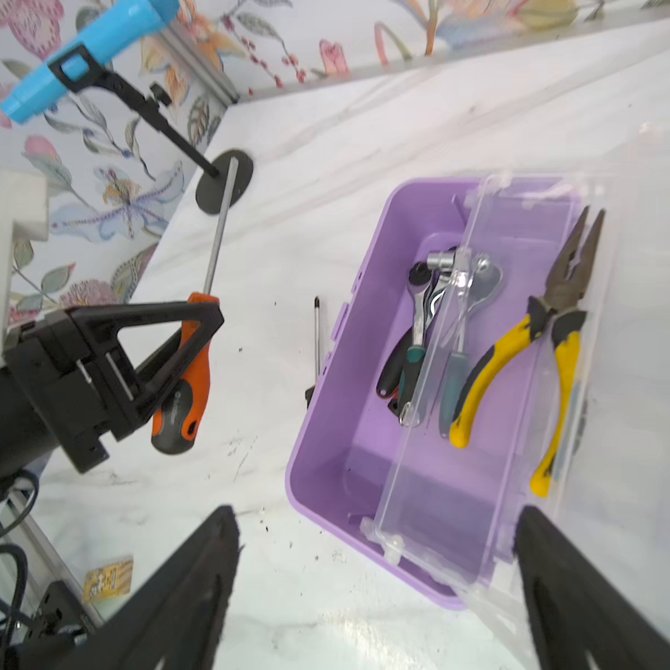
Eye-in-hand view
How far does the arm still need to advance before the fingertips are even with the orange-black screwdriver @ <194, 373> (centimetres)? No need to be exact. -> 14 cm ahead.
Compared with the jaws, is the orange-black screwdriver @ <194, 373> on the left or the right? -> Left, I think.
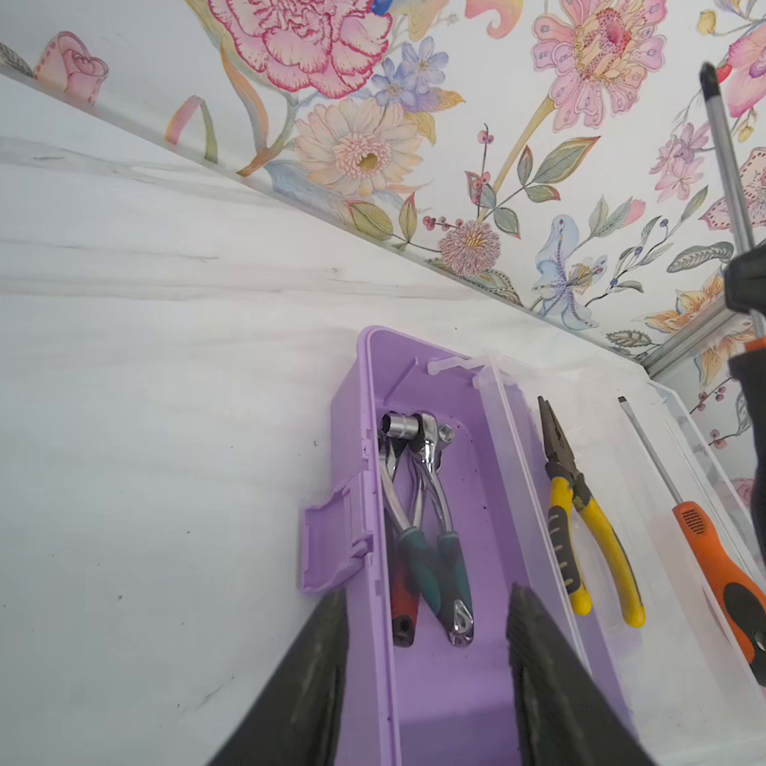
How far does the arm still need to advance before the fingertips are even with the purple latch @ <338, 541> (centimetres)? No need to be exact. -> 12 cm ahead.
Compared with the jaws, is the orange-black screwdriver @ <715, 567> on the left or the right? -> Right, I think.
